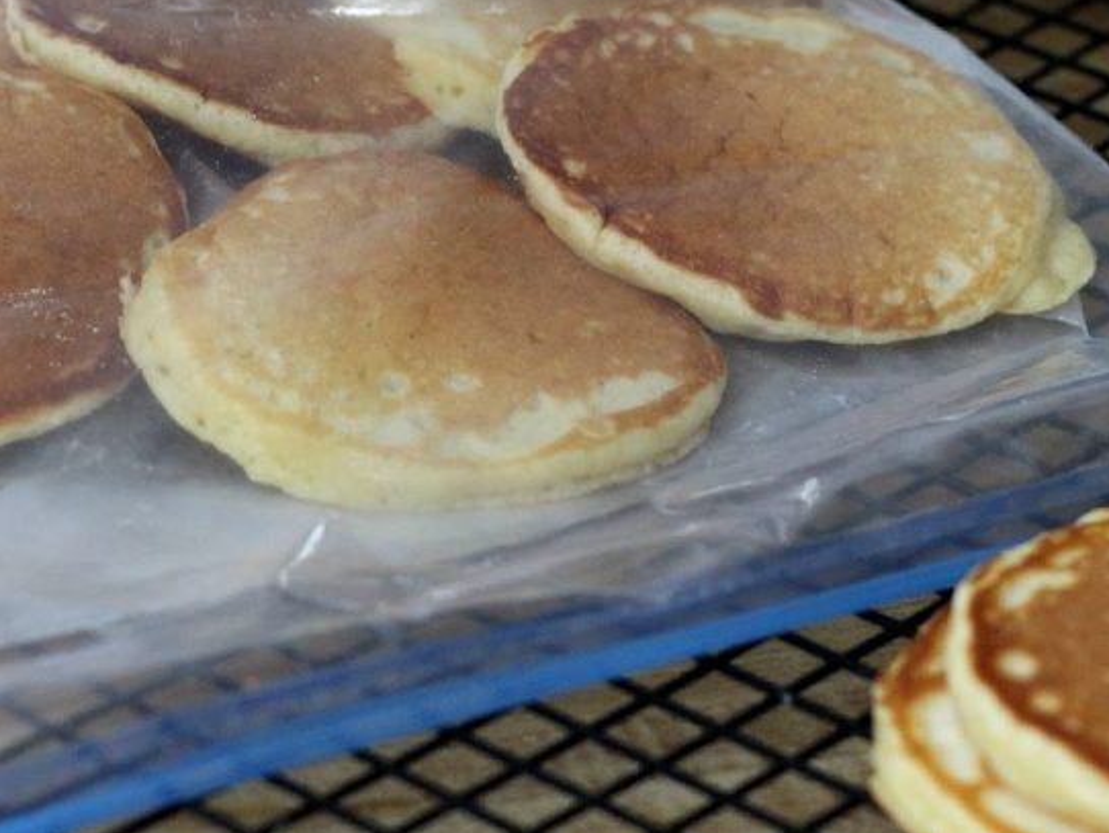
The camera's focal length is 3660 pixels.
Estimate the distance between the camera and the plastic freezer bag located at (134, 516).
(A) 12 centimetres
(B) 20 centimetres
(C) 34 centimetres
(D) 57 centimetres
D
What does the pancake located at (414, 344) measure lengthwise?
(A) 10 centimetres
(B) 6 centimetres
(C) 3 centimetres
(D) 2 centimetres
A
